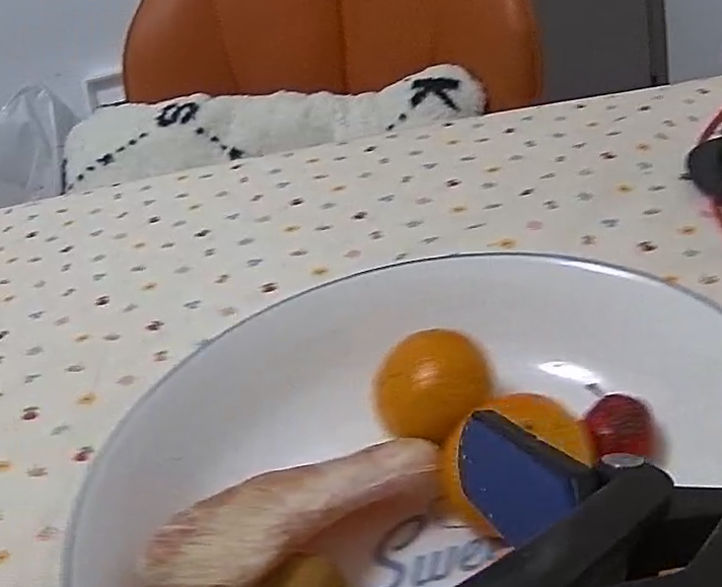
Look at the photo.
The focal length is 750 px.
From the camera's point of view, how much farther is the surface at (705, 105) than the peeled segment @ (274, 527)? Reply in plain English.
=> The surface at (705, 105) sits 9.8 in further back.
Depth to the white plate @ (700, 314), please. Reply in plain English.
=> Looks like 8.8 in.
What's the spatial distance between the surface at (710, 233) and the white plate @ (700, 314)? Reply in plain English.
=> ~4.7 in
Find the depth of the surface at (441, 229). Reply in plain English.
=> 14.4 in, roughly.
